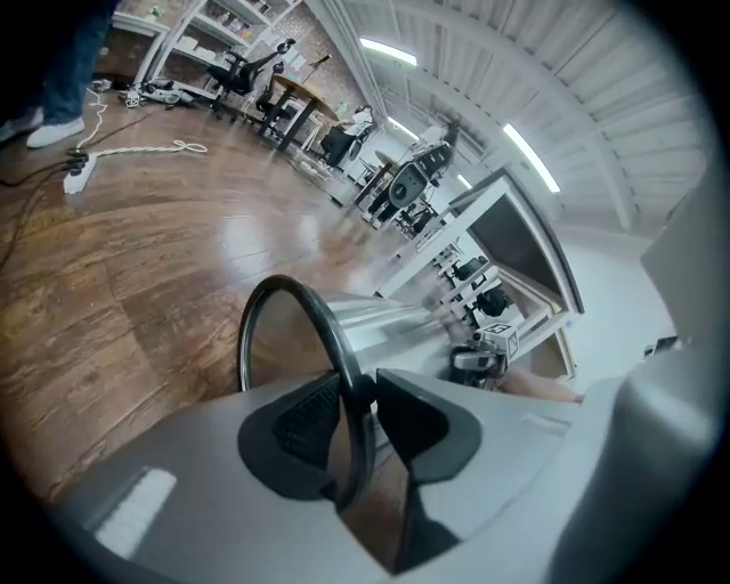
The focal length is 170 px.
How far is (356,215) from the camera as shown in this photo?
1.60 m

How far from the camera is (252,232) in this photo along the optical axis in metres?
0.45

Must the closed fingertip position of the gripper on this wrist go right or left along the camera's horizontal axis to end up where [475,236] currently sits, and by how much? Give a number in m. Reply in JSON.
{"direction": "right", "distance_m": 0.853}

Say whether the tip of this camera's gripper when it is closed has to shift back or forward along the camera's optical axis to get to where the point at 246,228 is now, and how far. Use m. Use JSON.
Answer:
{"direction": "forward", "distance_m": 0.329}

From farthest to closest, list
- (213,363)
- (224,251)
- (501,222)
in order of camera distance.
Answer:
(501,222) > (224,251) > (213,363)

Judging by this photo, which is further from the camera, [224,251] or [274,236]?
[274,236]

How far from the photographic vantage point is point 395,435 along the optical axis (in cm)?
8.8

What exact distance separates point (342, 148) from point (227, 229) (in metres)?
3.32

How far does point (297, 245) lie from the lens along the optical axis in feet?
1.87

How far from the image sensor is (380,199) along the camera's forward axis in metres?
1.52

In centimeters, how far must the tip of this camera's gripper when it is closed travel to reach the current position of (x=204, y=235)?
45.2

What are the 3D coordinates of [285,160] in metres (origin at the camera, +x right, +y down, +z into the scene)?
(-0.718, -1.224, 1.319)

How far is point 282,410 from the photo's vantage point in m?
0.06

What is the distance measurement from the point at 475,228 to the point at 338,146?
9.739 feet

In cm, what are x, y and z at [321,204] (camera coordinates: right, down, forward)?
(-27.5, -57.5, 107.5)

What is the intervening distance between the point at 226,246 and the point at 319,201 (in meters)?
0.93

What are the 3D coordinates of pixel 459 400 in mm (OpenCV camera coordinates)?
(43, 49, 63)

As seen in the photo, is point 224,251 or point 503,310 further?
point 503,310

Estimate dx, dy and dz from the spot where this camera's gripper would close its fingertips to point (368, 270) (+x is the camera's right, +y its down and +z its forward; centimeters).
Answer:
(2.8, -15.0, 76.1)

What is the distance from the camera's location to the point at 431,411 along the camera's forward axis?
0.07 meters

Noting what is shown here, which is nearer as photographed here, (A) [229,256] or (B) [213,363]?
(B) [213,363]

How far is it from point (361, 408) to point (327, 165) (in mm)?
3656

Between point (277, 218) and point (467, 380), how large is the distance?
2.516 feet

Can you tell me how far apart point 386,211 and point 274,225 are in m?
1.31

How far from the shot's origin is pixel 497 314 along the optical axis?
5.487 feet

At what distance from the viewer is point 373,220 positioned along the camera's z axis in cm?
165.6

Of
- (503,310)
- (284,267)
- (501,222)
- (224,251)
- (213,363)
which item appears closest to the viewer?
(213,363)
